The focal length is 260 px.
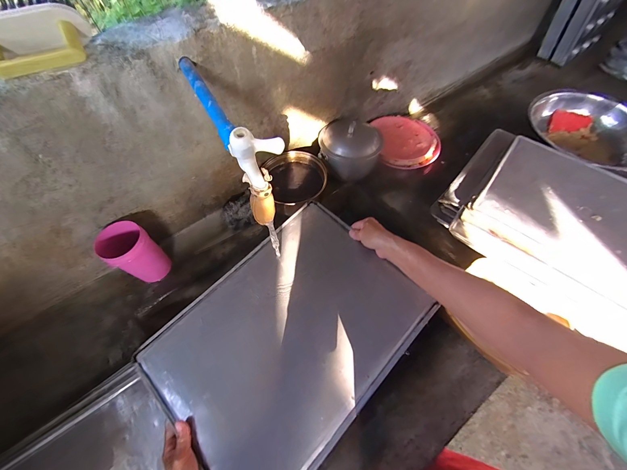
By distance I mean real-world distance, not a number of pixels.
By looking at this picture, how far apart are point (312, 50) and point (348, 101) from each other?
19.4cm

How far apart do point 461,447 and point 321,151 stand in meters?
1.206

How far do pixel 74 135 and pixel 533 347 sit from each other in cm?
68.5

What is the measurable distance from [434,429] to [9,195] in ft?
2.632

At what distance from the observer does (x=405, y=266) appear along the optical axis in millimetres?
445

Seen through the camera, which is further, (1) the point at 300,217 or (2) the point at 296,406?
(1) the point at 300,217

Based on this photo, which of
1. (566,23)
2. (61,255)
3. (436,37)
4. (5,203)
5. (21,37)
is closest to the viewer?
(21,37)

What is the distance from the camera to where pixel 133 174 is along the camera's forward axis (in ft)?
1.637

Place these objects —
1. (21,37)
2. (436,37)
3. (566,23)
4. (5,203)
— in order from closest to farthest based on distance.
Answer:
(21,37) → (5,203) → (436,37) → (566,23)

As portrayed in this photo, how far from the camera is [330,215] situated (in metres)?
0.572

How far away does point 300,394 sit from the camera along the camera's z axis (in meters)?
0.421

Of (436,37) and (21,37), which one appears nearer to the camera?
(21,37)

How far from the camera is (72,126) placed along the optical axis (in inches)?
15.45

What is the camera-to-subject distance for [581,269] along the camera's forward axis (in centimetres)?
52.0

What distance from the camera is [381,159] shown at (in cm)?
76.6

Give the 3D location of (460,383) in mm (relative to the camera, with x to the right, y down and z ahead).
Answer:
(283, 286, 508)

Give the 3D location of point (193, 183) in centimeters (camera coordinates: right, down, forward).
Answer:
(-27.5, -11.8, 60.6)

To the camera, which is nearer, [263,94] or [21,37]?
[21,37]

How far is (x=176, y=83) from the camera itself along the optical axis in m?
0.437

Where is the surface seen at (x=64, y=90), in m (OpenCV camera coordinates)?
(-0.339, -0.197, 0.360)

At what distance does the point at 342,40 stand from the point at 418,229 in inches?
18.43

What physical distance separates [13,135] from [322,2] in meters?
0.529

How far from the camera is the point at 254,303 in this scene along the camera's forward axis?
487mm
